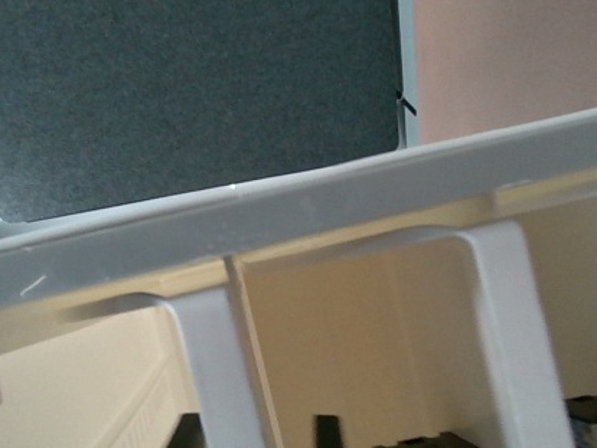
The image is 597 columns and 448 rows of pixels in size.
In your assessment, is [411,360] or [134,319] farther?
[134,319]

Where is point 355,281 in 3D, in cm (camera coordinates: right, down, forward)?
(2.2, 2.2, 21.4)

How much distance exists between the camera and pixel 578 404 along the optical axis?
0.652 feet

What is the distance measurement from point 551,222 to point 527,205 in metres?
0.081

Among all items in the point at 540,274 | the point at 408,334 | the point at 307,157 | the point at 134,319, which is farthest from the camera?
the point at 307,157

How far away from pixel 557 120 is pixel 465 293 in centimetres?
4.5

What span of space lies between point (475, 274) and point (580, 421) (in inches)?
3.85

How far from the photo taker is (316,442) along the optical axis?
0.142 m

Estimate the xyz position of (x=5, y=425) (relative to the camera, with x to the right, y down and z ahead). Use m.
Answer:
(-0.077, 0.053, 0.142)

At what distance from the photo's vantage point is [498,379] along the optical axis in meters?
0.131

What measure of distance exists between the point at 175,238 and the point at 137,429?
0.223 metres

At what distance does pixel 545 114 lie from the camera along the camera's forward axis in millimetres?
375

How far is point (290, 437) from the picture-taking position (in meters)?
0.205

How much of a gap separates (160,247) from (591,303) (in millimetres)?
165

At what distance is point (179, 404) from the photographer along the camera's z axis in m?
0.409

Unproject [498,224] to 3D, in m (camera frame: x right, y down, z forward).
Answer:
(0.045, 0.000, 0.126)

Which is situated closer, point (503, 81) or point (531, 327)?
point (531, 327)

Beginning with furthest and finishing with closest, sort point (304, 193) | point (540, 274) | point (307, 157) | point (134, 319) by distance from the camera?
point (307, 157) → point (134, 319) → point (540, 274) → point (304, 193)

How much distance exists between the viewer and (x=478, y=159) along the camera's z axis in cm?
11.9

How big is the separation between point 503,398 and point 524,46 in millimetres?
322

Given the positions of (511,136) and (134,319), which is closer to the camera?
(511,136)

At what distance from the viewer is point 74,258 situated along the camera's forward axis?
0.109m

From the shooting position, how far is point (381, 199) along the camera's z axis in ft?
0.384
